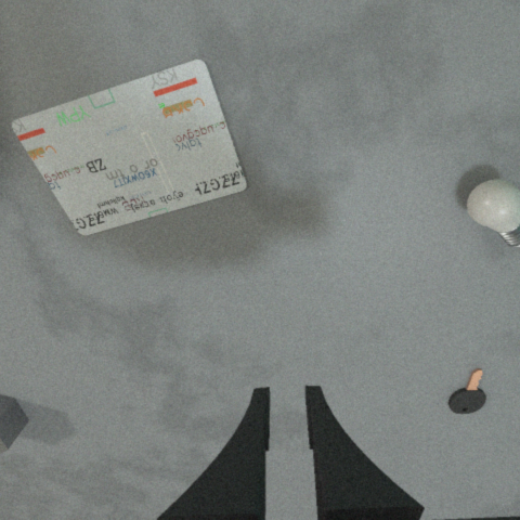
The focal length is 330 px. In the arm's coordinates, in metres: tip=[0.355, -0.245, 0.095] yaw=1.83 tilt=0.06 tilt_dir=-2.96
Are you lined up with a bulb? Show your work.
Bulb: pixel (501, 211)
Spot straight below the gripper: (283, 280)
Gap right in the image ≈ 0.093 m
Gap up in the image ≈ 0.044 m
Image right, in the arm's axes = (cos(yaw), sin(yaw)) = (cos(1.83), sin(1.83)) = (-0.256, 0.967)
Image up, in the arm's axes = (-sin(yaw), cos(yaw)) = (-0.967, -0.256)
Move = gap right × image right + gap up × image up = 0.093 × (-0.256, 0.967) + 0.044 × (-0.967, -0.256) = (-0.066, 0.079) m
New position = tip + move = (0.355, -0.245) + (-0.066, 0.079) = (0.289, -0.166) m
Distance to move = √((-0.066)² + 0.079²) = 0.103 m
Lined up (within 0.02 m)? 0.103 ≥ 0.02, so no
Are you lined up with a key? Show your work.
Key: pixel (468, 395)
Spot straight below the gripper: (283, 280)
Gap right in the image ≈ 0.123 m
Gap up in the image ≈ -0.095 m
Image right, in the arm's axes = (cos(yaw), sin(yaw)) = (cos(1.83), sin(1.83)) = (-0.256, 0.967)
Image up, in the arm's axes = (-sin(yaw), cos(yaw)) = (-0.967, -0.256)
Move = gap right × image right + gap up × image up = 0.123 × (-0.256, 0.967) + (-0.095) × (-0.967, -0.256) = (0.060, 0.143) m
New position = tip + move = (0.355, -0.245) + (0.060, 0.143) = (0.415, -0.102) m
Distance to move = √(0.060² + 0.143²) = 0.155 m
Lined up (within 0.02 m)? 0.155 ≥ 0.02, so no
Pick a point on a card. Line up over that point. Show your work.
Card: pixel (135, 148)
Spot straight below the gripper: (283, 280)
Gap right in the image ≈ -0.062 m
Gap up in the image ≈ 0.069 m
Image right, in the arm's axes = (cos(yaw), sin(yaw)) = (cos(1.83), sin(1.83)) = (-0.256, 0.967)
Image up, in the arm's axes = (-sin(yaw), cos(yaw)) = (-0.967, -0.256)
Move = gap right × image right + gap up × image up = -0.062 × (-0.256, 0.967) + 0.069 × (-0.967, -0.256) = (-0.051, -0.078) m
New position = tip + move = (0.355, -0.245) + (-0.051, -0.078) = (0.304, -0.323) m
Distance to move = √((-0.051)² + (-0.078)²) = 0.093 m
Lined up already (within 0.02 m)? 0.093 ≥ 0.02, so no
